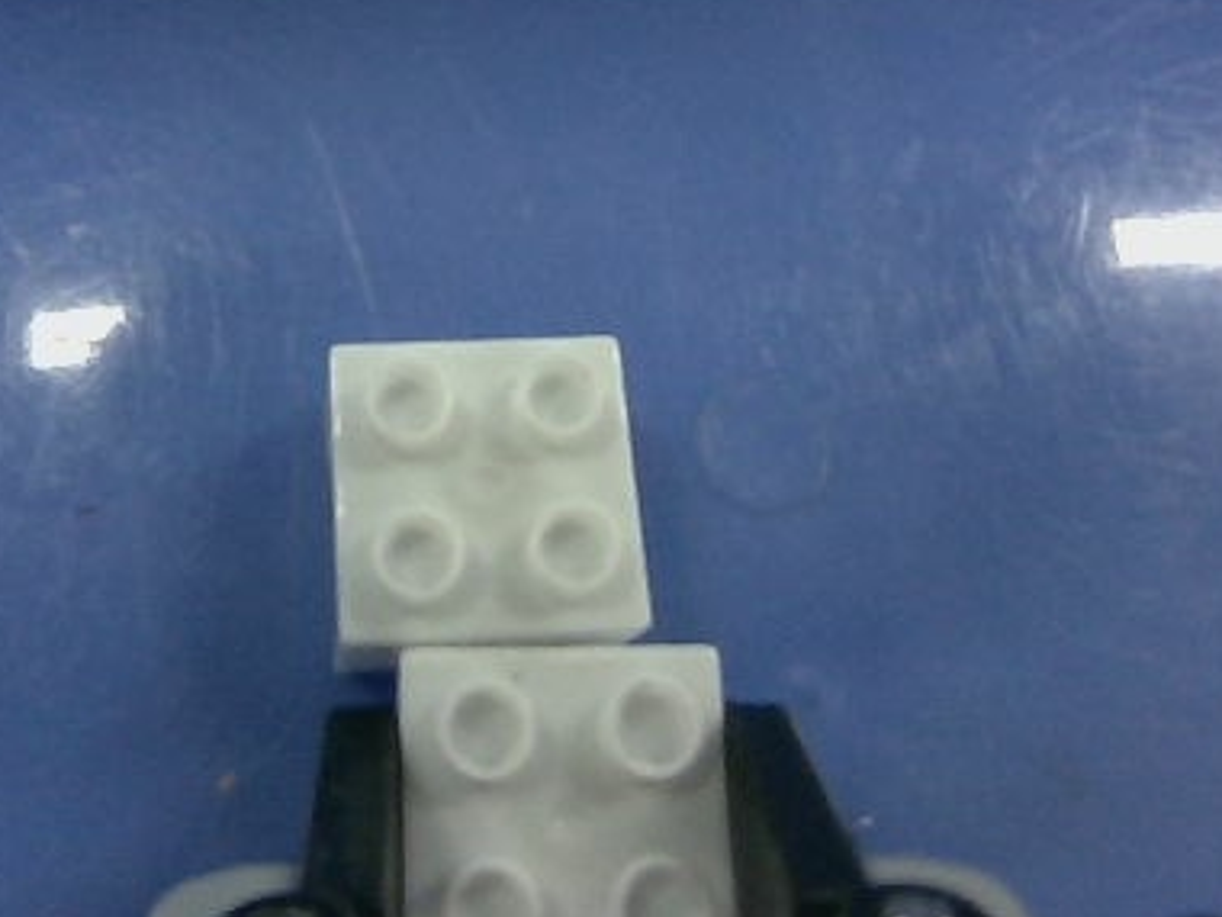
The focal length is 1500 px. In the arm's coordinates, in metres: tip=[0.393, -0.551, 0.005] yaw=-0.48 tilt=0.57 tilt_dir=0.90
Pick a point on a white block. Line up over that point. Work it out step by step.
White block: pixel (564, 777)
Spot straight below the gripper: (557, 799)
Gap right in the image ≈ -0.002 m
Gap up in the image ≈ 0.000 m
Image right, in the arm's axes = (cos(yaw), sin(yaw)) = (cos(-0.48), sin(-0.48)) = (0.887, -0.462)
Image up, in the arm's axes = (-sin(yaw), cos(yaw)) = (0.462, 0.887)
Move = gap right * image right + gap up * image up = -0.002 * (0.887, -0.462) + 0.000 * (0.462, 0.887) = (-0.002, 0.001) m
Goal = tip + move = (0.393, -0.551) + (-0.002, 0.001) = (0.391, -0.550) m
Distance to move = sqrt((-0.002)^2 + 0.001^2) = 0.002 m
Lined up already (within 0.02 m)? 0.002 < 0.02, so yes
